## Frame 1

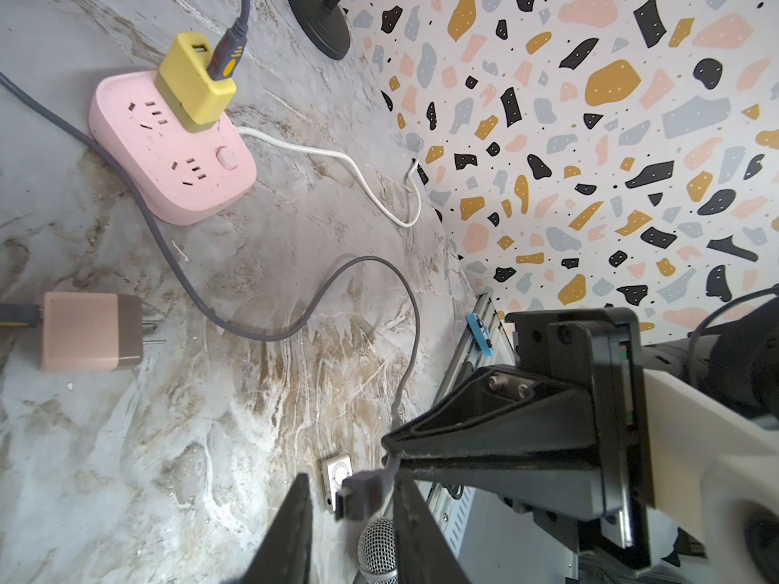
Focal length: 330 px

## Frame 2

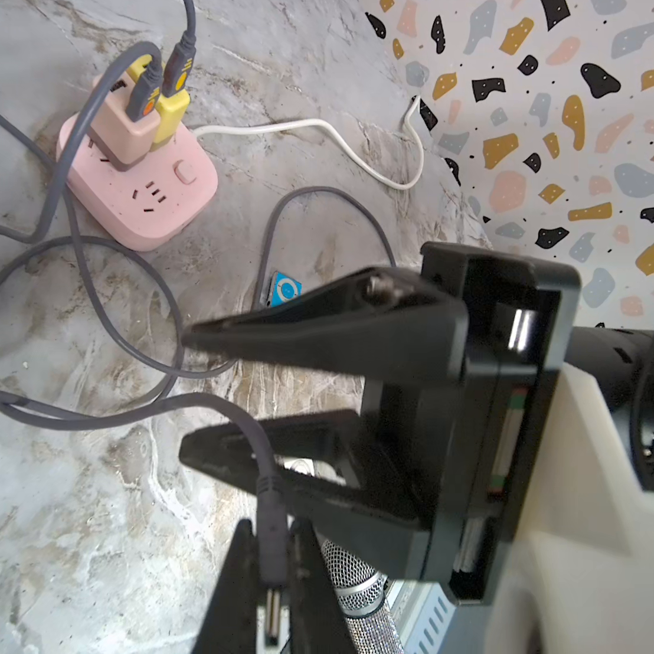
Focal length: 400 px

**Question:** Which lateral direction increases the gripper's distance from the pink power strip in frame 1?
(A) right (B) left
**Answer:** A

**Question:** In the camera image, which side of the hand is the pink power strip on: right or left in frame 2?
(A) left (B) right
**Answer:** A

